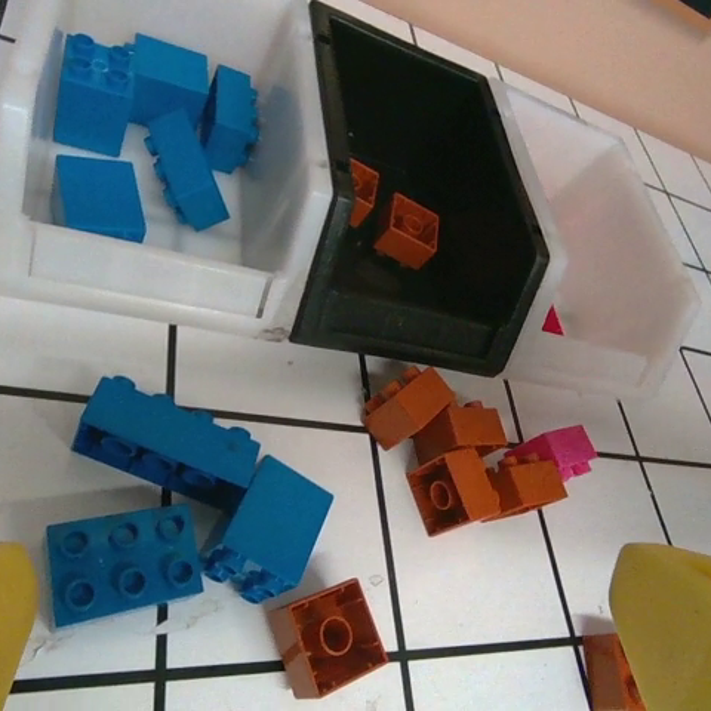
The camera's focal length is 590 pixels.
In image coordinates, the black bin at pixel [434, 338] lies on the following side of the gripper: right.
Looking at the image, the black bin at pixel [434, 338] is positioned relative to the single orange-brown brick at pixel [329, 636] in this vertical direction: up.
